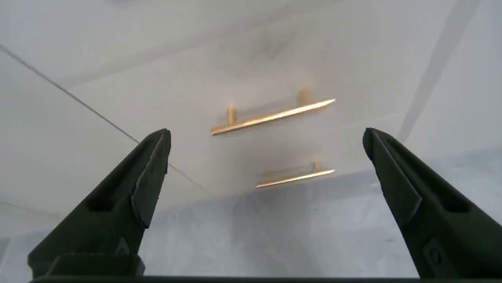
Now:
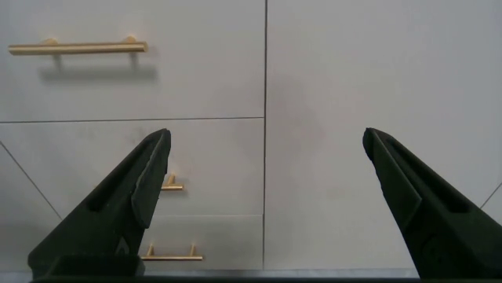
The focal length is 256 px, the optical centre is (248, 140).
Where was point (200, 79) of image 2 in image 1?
out of view
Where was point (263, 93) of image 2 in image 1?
out of view
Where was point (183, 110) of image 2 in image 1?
[333, 14]
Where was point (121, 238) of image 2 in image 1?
on the gripper
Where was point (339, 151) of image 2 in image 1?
out of view
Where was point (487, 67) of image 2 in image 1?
out of view
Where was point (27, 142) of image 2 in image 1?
[135, 116]
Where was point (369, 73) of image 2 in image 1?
out of view
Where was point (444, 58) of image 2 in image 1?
out of view
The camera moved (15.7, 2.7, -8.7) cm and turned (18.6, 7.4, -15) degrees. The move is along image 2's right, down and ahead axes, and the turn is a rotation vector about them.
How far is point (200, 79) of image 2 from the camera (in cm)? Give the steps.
In image 1: out of view, so can't triangulate
Depth ≈ 33.2 cm
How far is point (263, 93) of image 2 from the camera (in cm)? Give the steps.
In image 1: out of view, so can't triangulate
Depth ≈ 34.6 cm
